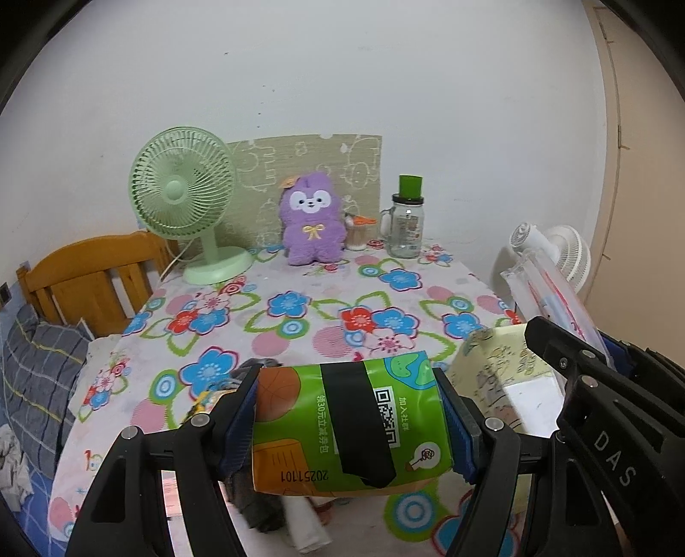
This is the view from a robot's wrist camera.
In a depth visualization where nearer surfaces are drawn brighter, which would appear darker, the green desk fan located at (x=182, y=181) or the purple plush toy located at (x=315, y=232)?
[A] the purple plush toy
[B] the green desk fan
[A] the purple plush toy

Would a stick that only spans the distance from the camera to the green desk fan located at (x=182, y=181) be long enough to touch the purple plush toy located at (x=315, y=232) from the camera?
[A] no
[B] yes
[A] no

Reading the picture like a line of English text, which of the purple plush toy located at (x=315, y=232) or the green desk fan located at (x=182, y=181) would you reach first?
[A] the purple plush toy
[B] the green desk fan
[B] the green desk fan

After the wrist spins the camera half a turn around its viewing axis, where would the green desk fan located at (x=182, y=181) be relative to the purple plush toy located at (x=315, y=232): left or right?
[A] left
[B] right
[B] right

